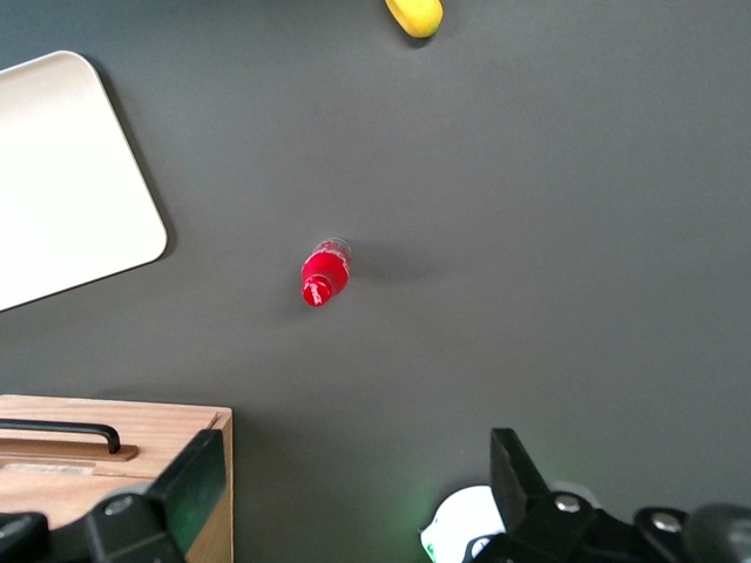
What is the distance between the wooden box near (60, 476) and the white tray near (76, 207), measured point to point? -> approx. 326 millimetres
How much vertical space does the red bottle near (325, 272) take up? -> approx. 183 millimetres
